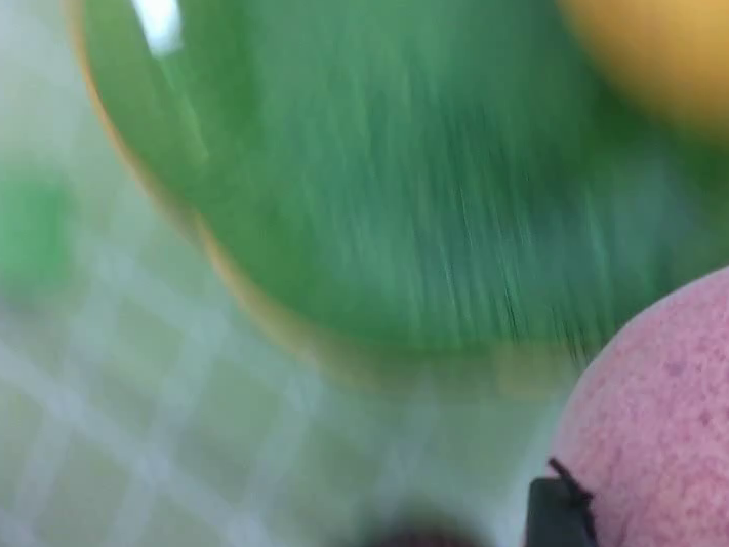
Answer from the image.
### Which is nearer in depth, pixel (x=478, y=294) or pixel (x=15, y=129)?
That would be pixel (x=478, y=294).

### Estimate depth: pixel (x=318, y=90).
32.2 cm.

### Camera-to-pixel (x=103, y=233) range?
35.1 cm, roughly.

